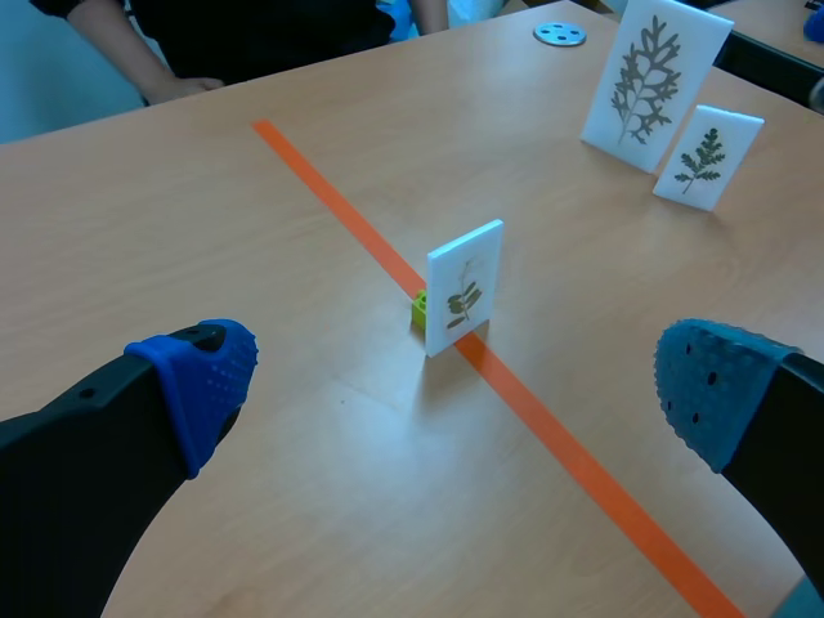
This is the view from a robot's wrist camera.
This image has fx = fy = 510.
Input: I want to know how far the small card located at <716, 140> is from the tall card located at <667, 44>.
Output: 9.8 cm
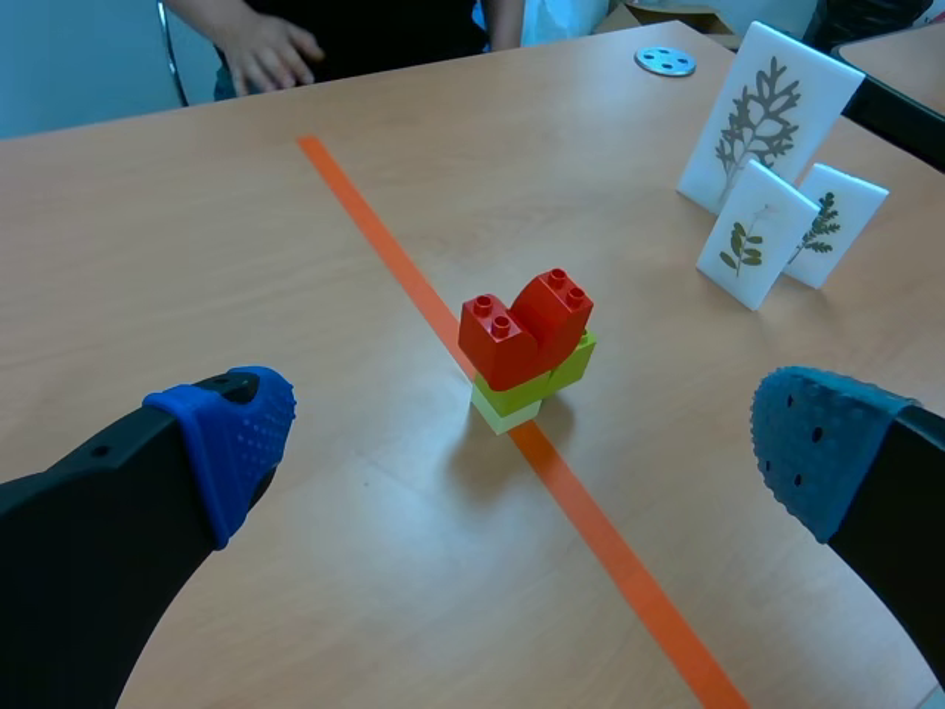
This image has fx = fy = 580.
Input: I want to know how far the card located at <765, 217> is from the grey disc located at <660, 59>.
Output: 41.1 cm
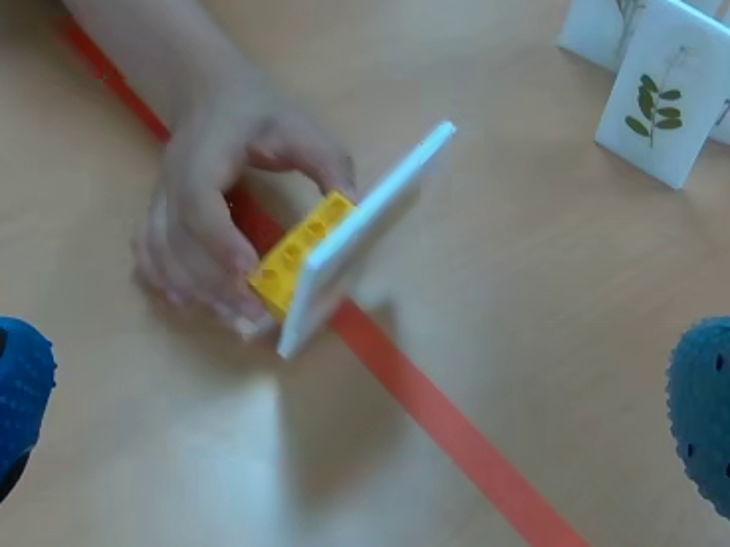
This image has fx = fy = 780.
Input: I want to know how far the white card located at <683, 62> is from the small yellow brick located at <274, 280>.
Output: 26.4 cm
